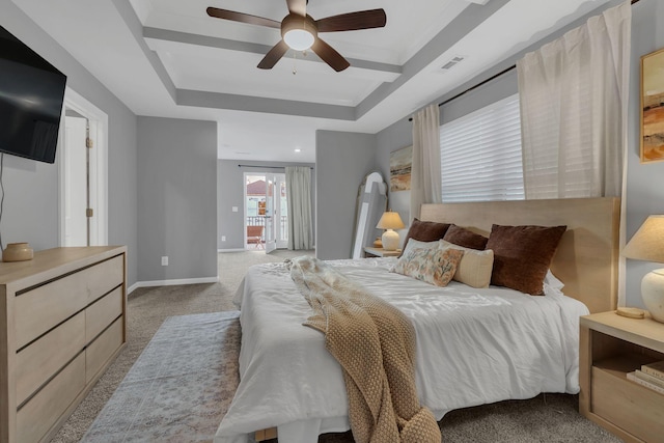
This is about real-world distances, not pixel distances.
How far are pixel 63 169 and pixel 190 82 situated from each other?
1.84 m

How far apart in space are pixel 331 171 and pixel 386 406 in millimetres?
4081

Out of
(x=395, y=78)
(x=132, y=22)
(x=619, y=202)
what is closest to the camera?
(x=619, y=202)

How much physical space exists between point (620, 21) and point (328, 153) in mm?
3667

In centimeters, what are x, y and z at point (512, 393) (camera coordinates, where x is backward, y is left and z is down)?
(-157, -93, 89)

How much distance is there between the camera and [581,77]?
1.99 m

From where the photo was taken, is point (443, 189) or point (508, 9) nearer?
point (508, 9)

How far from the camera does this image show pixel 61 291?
158 cm

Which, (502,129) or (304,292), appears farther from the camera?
(502,129)

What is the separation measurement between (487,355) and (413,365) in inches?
17.8

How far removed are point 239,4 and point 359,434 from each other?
9.55ft

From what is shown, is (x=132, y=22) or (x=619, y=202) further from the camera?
(x=132, y=22)

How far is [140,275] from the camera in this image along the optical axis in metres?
4.26

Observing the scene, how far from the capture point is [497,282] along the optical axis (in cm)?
208

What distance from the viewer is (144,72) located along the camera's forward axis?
2914mm

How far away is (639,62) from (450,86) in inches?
65.8

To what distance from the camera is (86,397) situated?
1.79m

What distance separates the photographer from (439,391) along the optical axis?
1.43 meters

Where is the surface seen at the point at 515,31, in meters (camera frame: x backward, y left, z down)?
(-2.25, -1.35, -1.40)

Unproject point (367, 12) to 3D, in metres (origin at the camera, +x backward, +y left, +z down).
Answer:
(-1.95, -0.23, -1.33)

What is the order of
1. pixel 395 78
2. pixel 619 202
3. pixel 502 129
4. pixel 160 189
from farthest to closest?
pixel 160 189, pixel 395 78, pixel 502 129, pixel 619 202

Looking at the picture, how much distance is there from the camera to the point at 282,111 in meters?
4.17

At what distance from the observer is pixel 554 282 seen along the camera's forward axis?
6.65 ft
